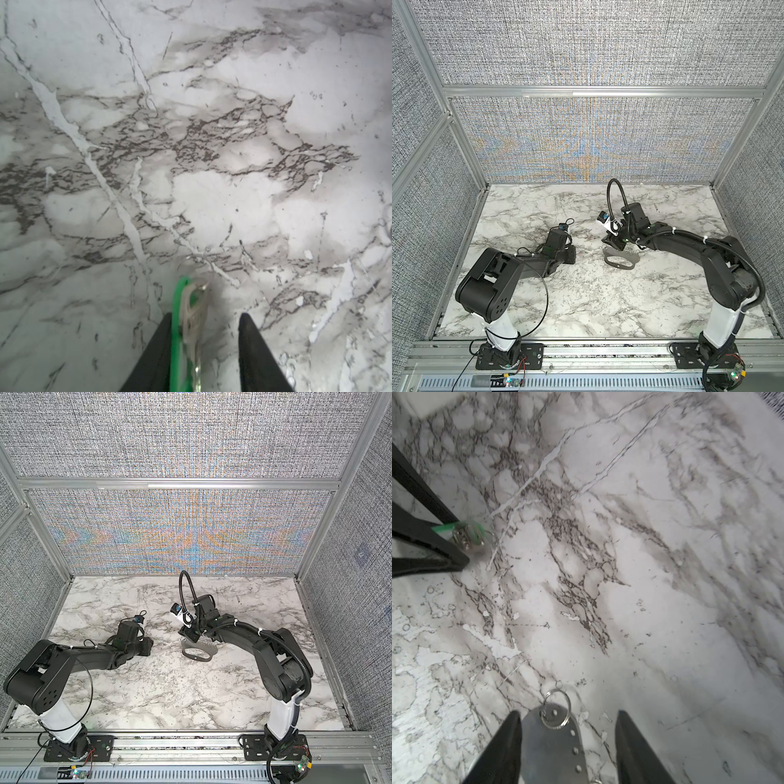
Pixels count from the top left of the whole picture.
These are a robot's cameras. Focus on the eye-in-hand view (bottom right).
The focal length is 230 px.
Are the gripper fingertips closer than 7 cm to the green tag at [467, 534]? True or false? false
